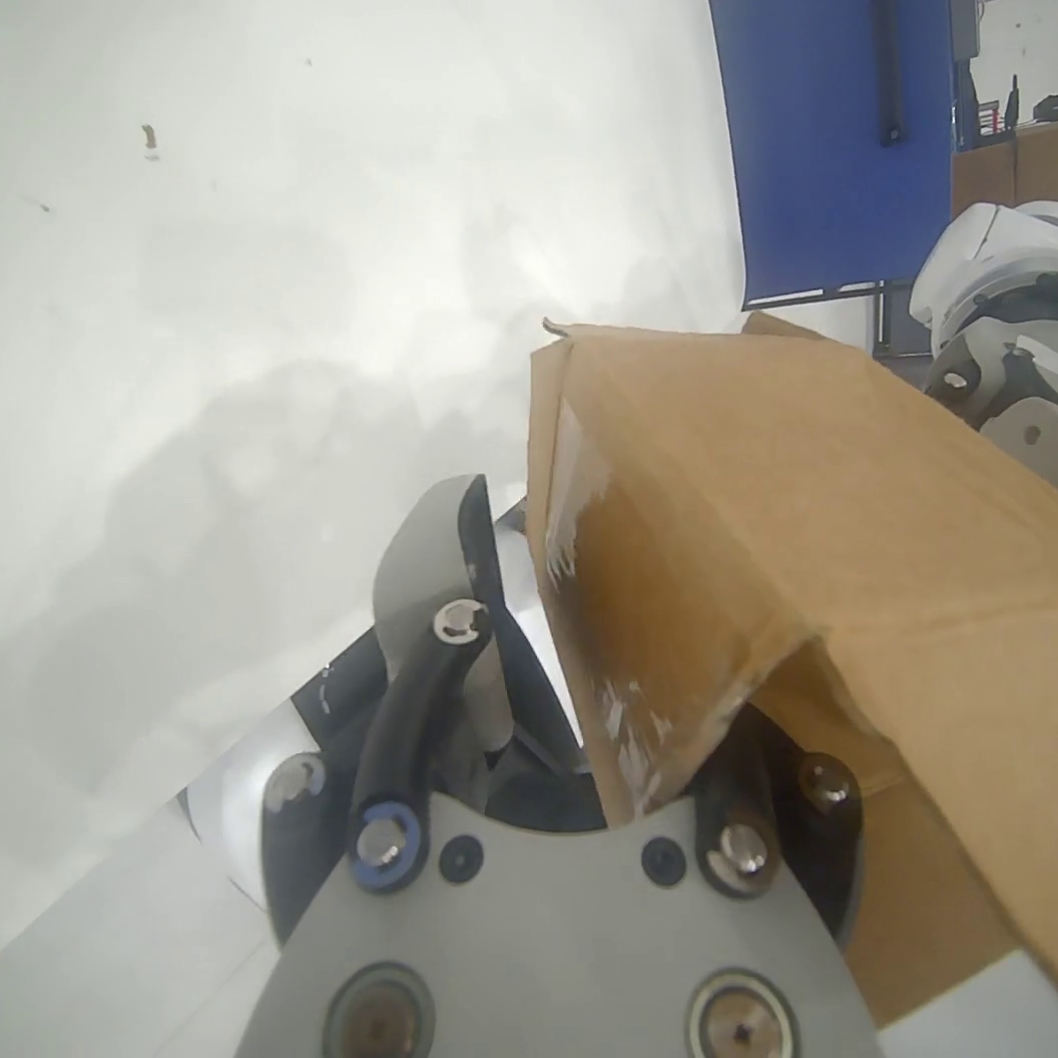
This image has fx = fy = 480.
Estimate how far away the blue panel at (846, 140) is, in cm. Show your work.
Real size ≈ 21.1 cm
Endpoints: (732, 153), (952, 128)
Size in the image = √((952 - 732)² + (153 - 128)²) = 221 px
Depth = focal length × real size / size in the image = 480 × 21.1 / 221 = 45.8 cm
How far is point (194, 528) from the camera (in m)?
0.180
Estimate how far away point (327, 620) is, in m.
0.225
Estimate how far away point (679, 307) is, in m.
0.438
